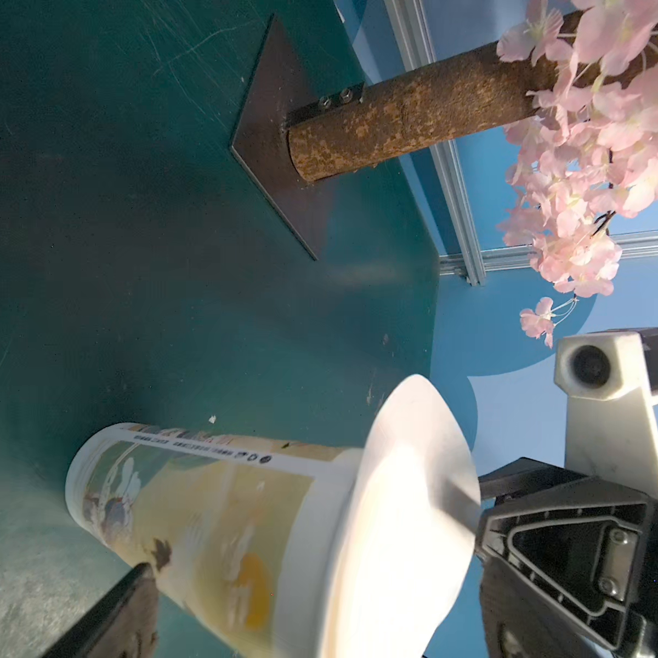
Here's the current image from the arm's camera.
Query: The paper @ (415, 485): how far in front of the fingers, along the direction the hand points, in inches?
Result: 1.3 in
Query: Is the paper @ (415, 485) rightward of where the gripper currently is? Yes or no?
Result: Yes
